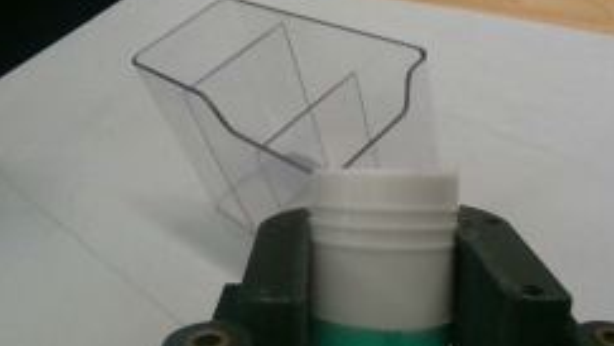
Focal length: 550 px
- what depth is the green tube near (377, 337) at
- About 8.3 centimetres.
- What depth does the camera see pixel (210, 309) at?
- Maybe 27.1 centimetres.
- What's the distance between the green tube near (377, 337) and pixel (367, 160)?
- Close to 11.8 centimetres.
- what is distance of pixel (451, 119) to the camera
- Depth: 32.6 centimetres.
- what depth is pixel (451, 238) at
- Looks like 8.9 centimetres.
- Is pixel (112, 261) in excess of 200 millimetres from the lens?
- Yes
